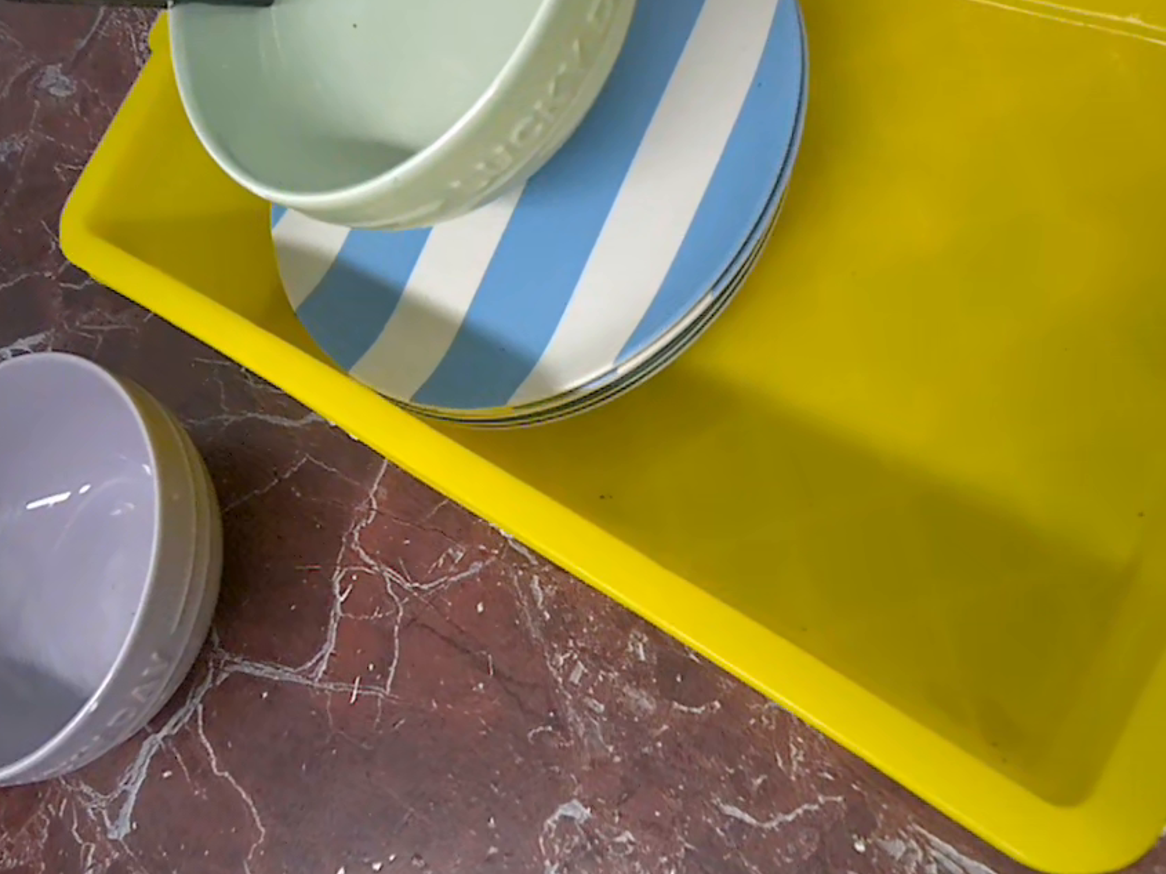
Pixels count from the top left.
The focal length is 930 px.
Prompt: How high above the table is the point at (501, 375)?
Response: 4.9 cm

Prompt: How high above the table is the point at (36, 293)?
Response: 0.0 cm

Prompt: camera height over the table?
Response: 31.4 cm

